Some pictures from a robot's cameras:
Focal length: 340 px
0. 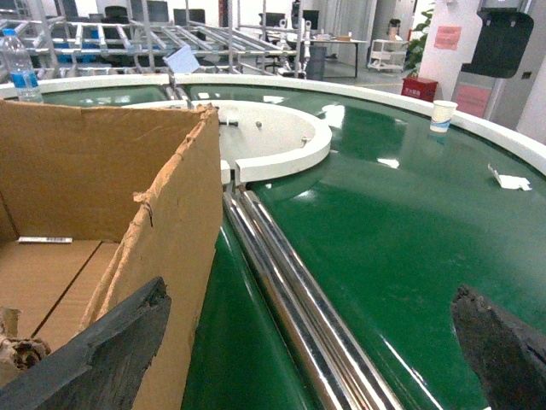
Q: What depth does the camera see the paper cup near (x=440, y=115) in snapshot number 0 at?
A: 41.9 in
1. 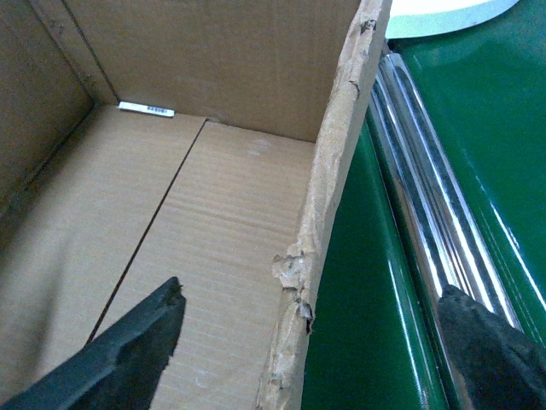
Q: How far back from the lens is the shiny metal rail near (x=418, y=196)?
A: 12.9 in
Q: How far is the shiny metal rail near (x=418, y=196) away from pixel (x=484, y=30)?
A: 12.9 in
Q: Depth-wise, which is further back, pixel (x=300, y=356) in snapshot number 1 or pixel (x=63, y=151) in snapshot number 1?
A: pixel (x=63, y=151) in snapshot number 1
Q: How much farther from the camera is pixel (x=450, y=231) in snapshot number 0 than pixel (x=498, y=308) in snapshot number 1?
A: 12.2 in
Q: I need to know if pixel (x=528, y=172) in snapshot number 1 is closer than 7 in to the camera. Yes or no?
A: no
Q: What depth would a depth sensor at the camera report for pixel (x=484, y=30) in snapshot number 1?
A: 18.9 in
